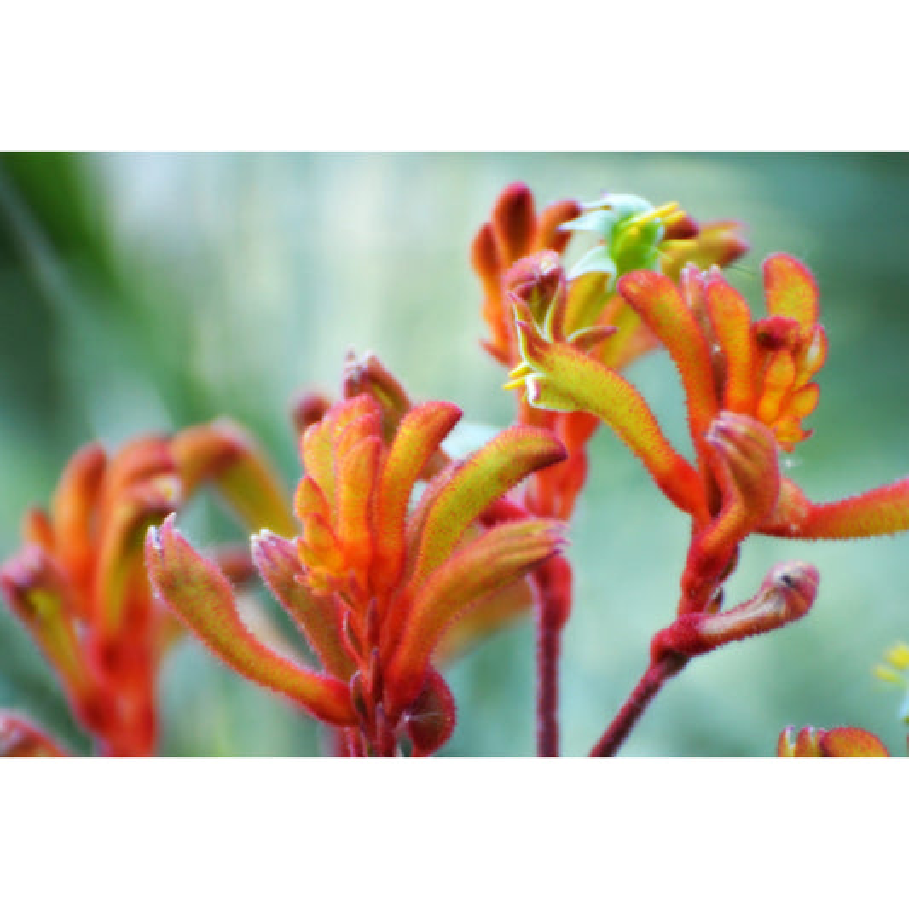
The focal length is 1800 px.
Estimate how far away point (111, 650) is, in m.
0.31
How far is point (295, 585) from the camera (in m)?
0.26
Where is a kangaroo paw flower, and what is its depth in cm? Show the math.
Pixel: (744, 618)
Endpoints: (652, 655), (817, 580)
Apparent span = sqrt((817 - 652)^2 + (655 - 580)^2) = 181 px
True span ≈ 2.5 cm
Distance = focal length * true span / apparent span = 1800 * 2.5 / 181 = 24.9 cm
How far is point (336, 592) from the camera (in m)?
0.26
